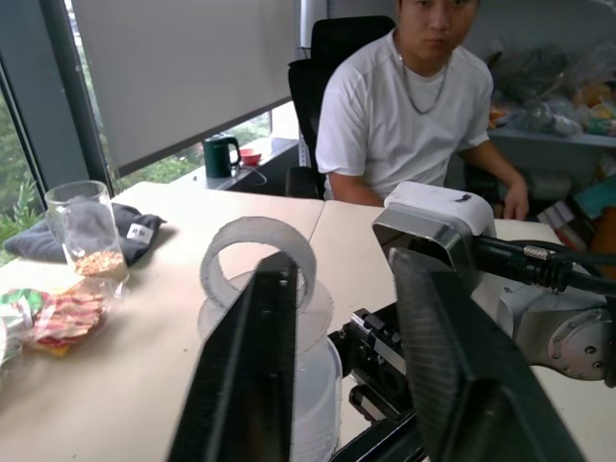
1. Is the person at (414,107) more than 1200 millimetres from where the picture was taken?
nope
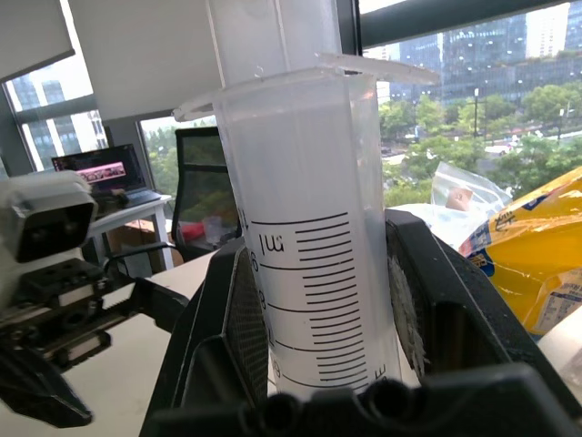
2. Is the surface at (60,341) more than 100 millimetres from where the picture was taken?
yep
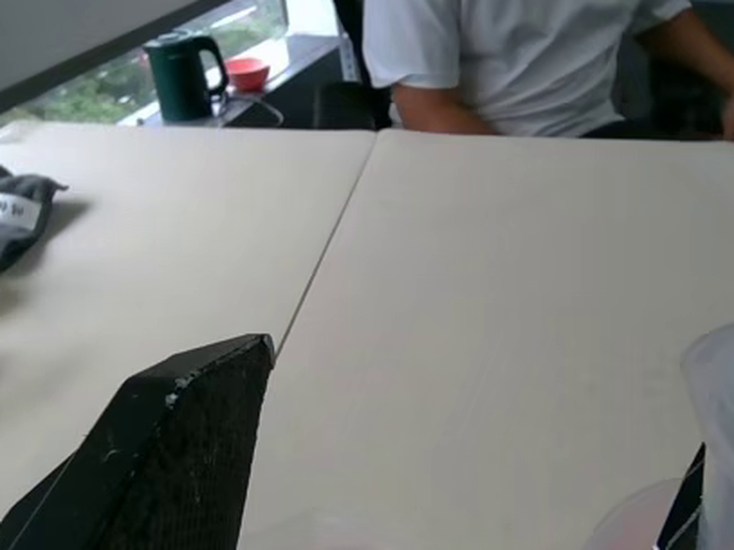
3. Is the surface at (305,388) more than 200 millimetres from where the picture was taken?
yep
